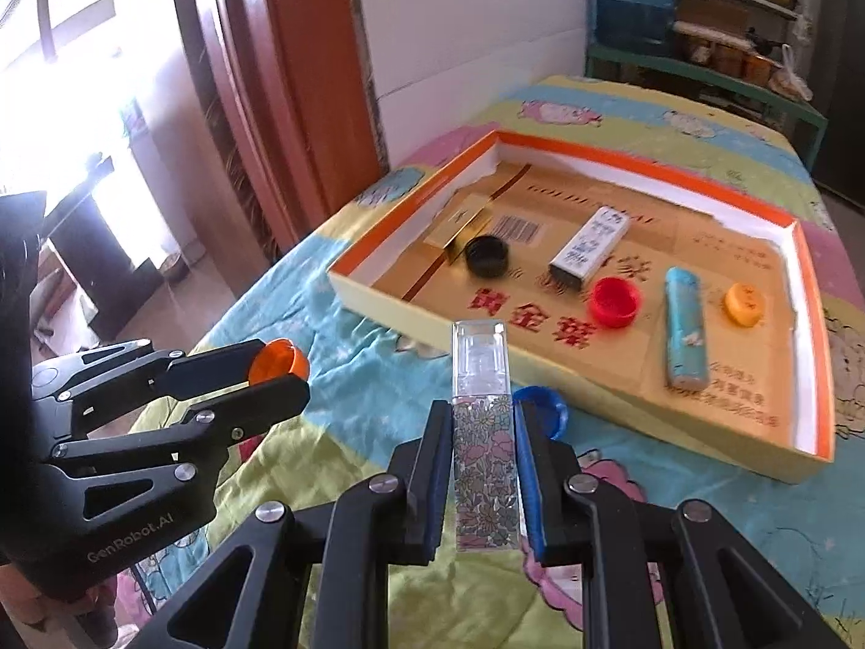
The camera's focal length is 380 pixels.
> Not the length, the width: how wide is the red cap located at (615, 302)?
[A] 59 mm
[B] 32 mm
[B]
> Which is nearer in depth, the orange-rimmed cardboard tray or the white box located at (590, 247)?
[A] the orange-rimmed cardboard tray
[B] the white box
[A]
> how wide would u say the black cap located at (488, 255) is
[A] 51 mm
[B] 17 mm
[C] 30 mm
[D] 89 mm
[C]
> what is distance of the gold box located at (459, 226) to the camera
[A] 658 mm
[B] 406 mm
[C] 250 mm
[C]
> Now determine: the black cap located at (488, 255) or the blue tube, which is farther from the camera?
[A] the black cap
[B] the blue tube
[A]
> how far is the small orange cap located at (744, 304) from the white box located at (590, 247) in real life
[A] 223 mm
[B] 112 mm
[B]
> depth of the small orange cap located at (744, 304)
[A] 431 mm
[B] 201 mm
[B]
